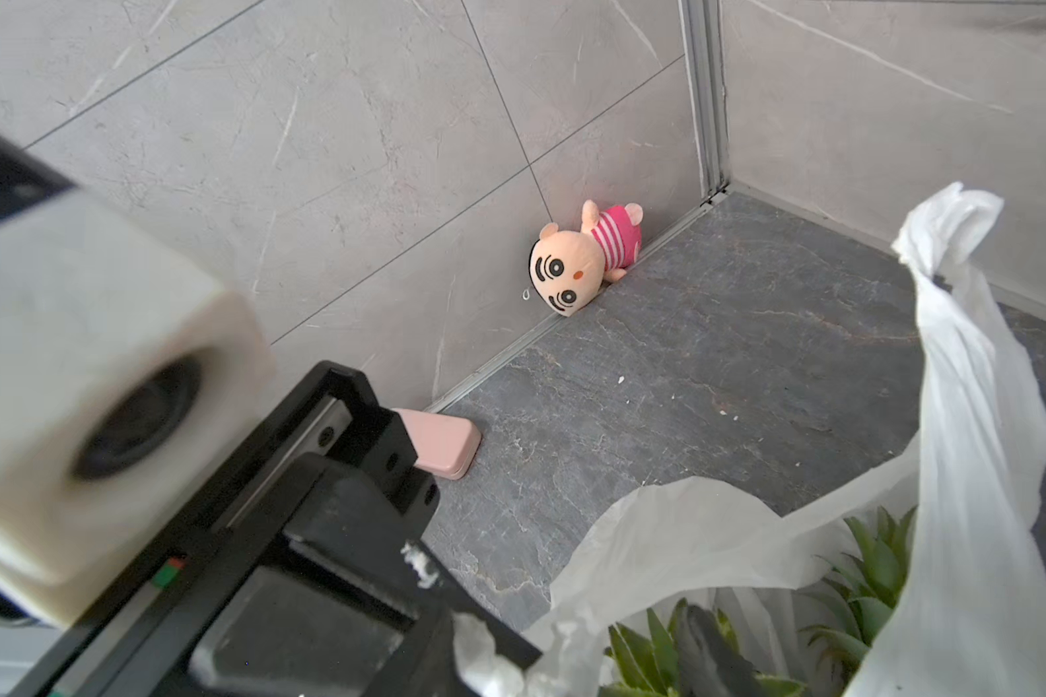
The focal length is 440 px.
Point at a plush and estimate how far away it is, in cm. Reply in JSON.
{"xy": [586, 258], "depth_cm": 61.9}
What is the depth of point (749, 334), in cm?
52.3
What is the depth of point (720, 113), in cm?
65.4
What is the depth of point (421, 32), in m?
0.47
